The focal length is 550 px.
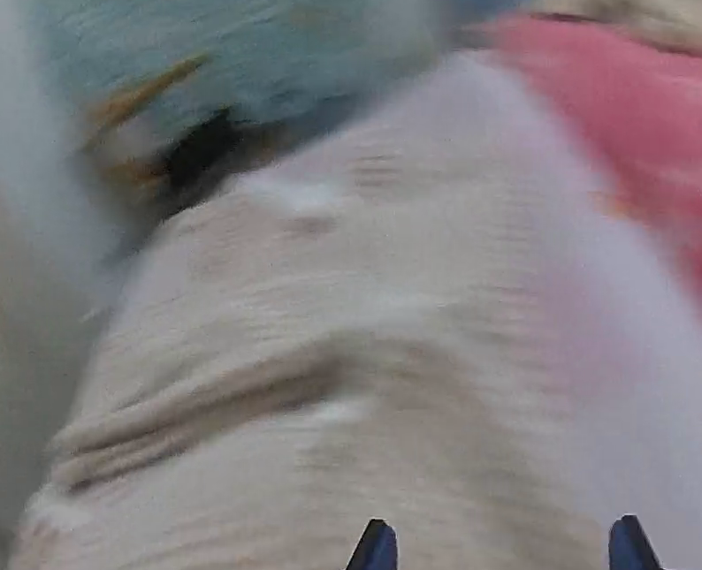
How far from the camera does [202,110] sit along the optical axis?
186.4 centimetres

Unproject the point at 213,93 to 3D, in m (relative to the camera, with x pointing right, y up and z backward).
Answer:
(-0.518, 0.694, -1.845)

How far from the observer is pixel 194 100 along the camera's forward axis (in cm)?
184.1

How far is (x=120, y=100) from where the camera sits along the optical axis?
5.782ft

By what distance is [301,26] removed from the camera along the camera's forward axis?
1.795 m

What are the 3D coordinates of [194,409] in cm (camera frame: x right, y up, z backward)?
(-9.4, -6.7, -30.7)

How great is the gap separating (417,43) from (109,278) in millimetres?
1263

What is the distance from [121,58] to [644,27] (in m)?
1.743

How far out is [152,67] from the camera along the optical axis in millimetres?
1745

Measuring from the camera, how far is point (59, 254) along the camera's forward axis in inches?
63.76

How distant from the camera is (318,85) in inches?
75.68

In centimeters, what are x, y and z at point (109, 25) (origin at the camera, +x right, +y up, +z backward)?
(-88.5, 92.5, -161.8)

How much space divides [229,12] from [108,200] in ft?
2.476

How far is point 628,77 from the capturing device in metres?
0.412

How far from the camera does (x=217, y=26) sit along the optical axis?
1.733 meters

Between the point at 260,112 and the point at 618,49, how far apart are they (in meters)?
1.621
